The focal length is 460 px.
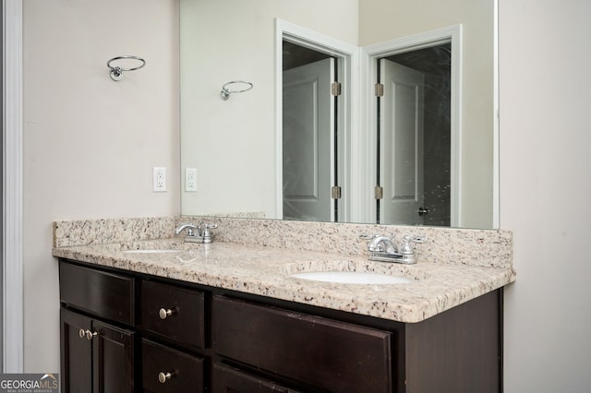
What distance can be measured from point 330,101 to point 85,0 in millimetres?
1081

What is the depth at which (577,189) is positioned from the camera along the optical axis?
114cm

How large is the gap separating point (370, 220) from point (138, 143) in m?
1.10

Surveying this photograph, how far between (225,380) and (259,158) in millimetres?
968

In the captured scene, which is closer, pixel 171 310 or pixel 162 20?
pixel 171 310

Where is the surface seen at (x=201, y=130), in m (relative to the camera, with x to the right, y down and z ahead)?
(-0.43, -0.30, 2.11)

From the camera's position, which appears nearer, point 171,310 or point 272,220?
point 171,310

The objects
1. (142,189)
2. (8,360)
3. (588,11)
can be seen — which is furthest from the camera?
(142,189)

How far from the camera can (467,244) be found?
128 cm

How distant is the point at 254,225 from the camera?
1.85m

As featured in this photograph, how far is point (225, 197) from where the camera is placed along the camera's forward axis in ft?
6.64

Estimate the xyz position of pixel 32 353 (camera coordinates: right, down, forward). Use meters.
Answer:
(-0.98, 0.59, 1.72)

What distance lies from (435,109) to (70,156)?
1361mm

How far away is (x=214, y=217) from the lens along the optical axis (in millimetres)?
2018

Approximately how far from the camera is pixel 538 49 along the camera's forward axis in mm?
1191

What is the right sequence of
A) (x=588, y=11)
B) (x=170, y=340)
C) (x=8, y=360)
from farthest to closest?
(x=8, y=360), (x=170, y=340), (x=588, y=11)

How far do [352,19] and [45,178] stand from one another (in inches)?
49.4

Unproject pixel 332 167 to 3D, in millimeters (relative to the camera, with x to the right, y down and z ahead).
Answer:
(132, -103, 1622)

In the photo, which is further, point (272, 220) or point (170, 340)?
point (272, 220)

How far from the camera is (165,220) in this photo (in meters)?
2.12

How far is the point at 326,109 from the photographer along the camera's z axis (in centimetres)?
164

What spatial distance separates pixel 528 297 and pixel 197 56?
1662 millimetres

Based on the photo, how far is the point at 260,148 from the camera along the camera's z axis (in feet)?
6.17
